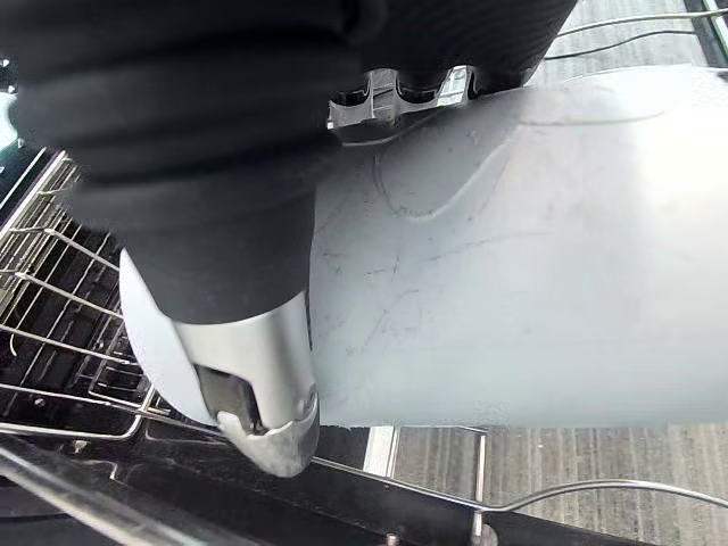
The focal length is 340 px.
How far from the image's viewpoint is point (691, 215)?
0.224ft

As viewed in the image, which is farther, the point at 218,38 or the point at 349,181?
the point at 349,181

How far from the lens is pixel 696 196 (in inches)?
2.68

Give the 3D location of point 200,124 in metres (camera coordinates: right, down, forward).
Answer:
(-0.020, -0.021, 0.045)

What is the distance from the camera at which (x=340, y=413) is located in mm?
92

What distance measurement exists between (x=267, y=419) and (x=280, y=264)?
0.039 meters

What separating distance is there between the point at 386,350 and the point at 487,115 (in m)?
0.061

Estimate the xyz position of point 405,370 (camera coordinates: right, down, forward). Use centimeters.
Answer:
(1.2, 2.0, 8.4)

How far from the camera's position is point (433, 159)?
0.269 ft

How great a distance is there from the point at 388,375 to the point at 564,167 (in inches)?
2.45

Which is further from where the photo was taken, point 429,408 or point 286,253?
point 429,408

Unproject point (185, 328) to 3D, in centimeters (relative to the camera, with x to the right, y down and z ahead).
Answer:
(-3.3, 0.8, 6.8)

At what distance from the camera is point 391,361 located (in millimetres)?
85

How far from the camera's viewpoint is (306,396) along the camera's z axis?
0.273 ft

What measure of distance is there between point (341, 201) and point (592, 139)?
5.7cm

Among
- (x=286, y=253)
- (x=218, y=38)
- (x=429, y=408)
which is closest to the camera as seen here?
(x=218, y=38)

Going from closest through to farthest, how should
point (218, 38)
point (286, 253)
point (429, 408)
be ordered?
point (218, 38), point (286, 253), point (429, 408)

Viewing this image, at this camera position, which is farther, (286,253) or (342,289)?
(342,289)

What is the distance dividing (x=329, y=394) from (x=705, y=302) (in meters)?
0.084

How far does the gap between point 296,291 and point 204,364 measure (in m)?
0.025

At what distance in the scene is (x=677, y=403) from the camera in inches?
2.97

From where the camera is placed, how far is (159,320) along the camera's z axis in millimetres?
95

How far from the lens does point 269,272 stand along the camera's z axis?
6.2 centimetres
